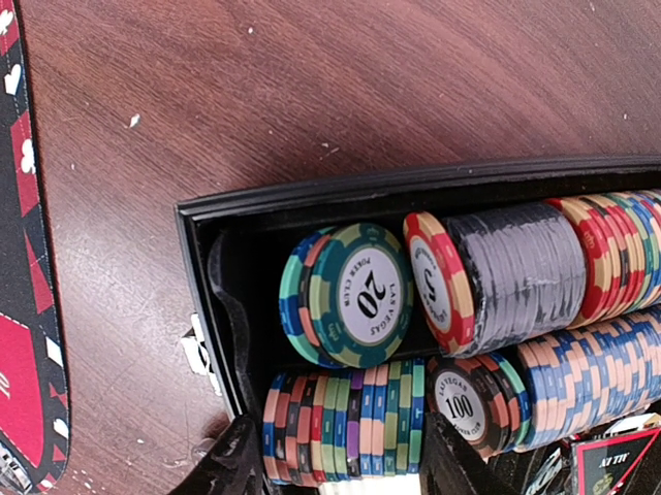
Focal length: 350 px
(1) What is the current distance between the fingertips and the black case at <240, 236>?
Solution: It measures 0.063 meters.
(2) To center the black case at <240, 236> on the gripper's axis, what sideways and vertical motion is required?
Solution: Move 0.027 meters left and 0.052 meters up.
